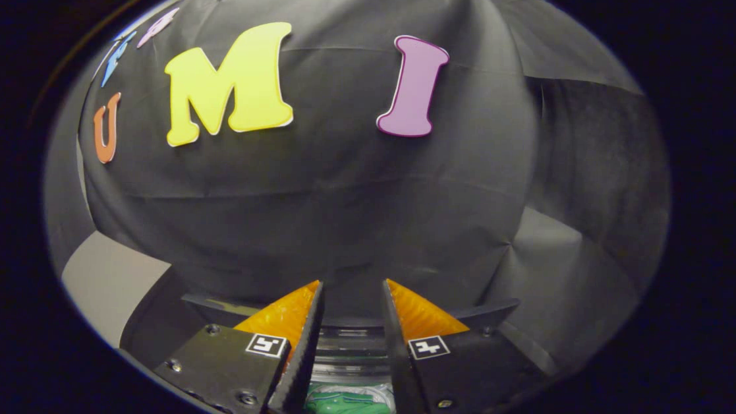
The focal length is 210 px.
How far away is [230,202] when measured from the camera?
1.603 ft

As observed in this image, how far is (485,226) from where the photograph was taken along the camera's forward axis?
537 millimetres

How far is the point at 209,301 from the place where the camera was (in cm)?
14.9

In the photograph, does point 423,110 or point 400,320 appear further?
point 423,110

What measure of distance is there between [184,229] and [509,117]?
103.1cm

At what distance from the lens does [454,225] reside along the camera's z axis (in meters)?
0.595

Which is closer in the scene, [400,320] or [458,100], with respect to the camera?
[400,320]

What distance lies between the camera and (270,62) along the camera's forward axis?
307 mm

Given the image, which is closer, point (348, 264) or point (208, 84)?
point (208, 84)

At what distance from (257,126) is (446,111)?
45.0 centimetres

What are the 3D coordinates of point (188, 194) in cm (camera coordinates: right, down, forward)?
(-51.5, -3.5, 44.6)

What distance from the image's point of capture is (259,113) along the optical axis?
369 millimetres

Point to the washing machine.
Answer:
[354, 353]

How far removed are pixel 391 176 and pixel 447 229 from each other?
10.18 inches

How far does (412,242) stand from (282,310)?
61.6cm

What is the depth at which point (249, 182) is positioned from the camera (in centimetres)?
46.9

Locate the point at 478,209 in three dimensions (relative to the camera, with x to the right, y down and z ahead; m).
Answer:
(0.309, 0.009, 0.535)

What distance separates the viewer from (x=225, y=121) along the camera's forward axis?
1.186 ft
